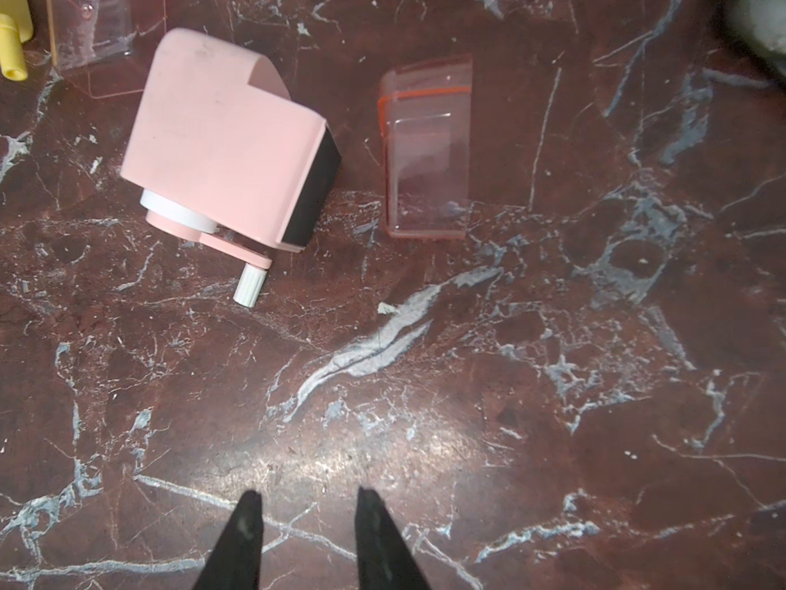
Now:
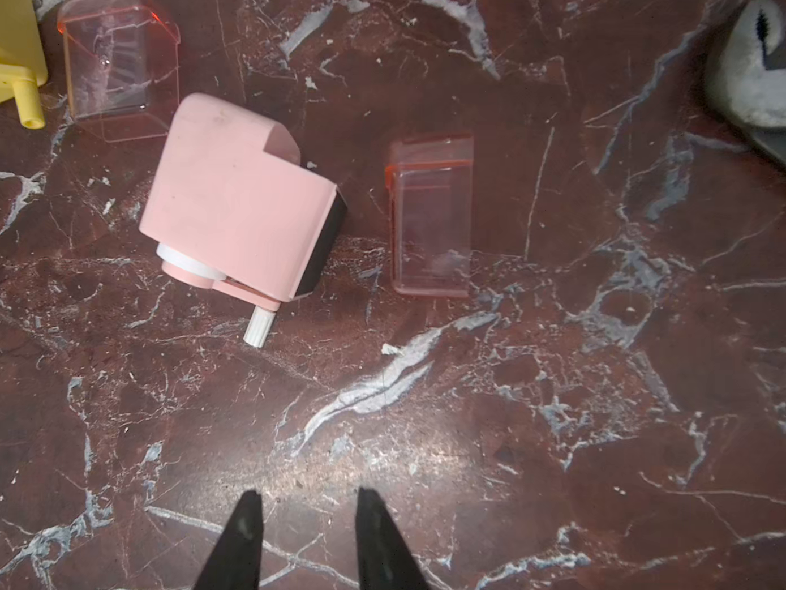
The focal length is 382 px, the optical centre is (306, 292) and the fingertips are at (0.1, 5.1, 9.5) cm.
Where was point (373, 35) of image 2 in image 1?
out of view
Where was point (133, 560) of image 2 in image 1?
[123, 530]
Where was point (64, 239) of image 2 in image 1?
[51, 200]
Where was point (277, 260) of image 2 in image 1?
[264, 203]
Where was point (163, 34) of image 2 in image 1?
out of view
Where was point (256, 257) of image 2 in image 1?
[241, 200]
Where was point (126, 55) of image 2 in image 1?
[112, 7]
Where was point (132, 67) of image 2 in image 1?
[118, 20]
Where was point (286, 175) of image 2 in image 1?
[272, 109]
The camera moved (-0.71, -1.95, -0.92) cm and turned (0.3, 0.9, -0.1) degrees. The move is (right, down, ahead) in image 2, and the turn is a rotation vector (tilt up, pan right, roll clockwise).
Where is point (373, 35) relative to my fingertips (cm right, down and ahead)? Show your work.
Match in image 1: out of view, so can't triangulate
Estimated depth ≈ 19.8 cm
Right of the camera ≈ 3.5 cm
Down from the camera ≈ -12.4 cm
From the fingertips = (right, down, depth) - fingertips = (3.5, -12.4, 19.8) - (0.1, 5.1, 9.5) = (3.4, -17.5, 10.3) cm
Between the fingers? no
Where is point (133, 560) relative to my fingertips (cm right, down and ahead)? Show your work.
Match in image 1: (123, 530)
Lens distortion: small, but non-square pixels can throw off triangulation
Estimated depth ≈ 23.3 cm
Right of the camera ≈ -10.6 cm
Down from the camera ≈ 15.3 cm
From the fingertips = (right, down, depth) - fingertips = (-10.6, 15.3, 23.3) - (0.1, 5.1, 9.5) = (-10.7, 10.2, 13.8) cm
Between the fingers? no
